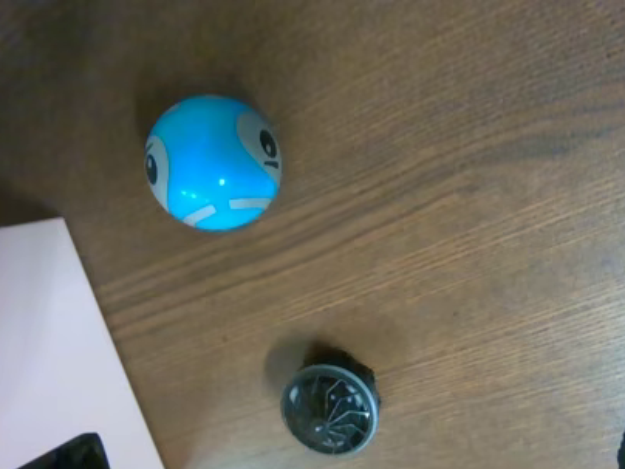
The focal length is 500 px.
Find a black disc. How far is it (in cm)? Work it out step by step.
Pixel: (331, 409)
Edges: (292, 375), (373, 433)
Size in pixels = sqrt((373 - 292)**2 + (433 - 375)**2) = 100 px
Physical size ~ 5.1 cm
Distance from the camera = focal length * physical size / size in pixels = 500 * 5.1 / 100 = 25.5 cm
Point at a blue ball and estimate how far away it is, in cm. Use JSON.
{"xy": [212, 161], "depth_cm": 20.7}
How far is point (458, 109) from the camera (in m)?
0.234
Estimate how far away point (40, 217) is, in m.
0.300
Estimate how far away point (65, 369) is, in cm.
26.9
